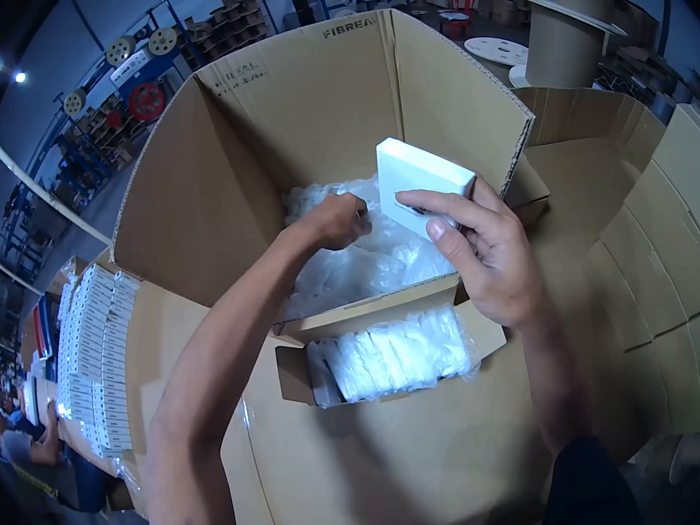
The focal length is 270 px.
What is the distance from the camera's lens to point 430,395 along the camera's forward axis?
0.375m

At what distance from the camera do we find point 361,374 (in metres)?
0.330

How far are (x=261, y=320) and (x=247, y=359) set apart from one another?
0.125ft

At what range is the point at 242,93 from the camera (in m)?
0.318

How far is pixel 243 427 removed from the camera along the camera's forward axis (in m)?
0.420

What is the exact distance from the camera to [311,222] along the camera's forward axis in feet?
0.994

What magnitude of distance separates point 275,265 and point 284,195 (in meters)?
0.311

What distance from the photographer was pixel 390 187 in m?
0.239

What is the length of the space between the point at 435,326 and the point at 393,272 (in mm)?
124

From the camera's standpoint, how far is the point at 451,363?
1.013 ft

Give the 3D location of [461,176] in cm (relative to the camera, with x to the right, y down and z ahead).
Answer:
(8.5, -6.6, 18.6)

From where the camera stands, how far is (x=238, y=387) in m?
0.214

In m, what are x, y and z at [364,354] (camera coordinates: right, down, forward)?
(0.018, 0.122, 0.342)

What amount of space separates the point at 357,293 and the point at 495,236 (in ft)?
1.025

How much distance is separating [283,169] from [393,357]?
14.78 inches

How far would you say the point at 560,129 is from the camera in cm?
49.9

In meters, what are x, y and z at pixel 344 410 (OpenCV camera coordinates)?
(-0.012, 0.249, 0.405)
